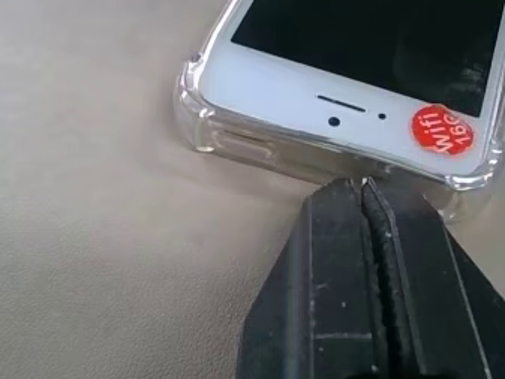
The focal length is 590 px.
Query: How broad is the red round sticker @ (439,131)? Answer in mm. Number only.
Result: 12
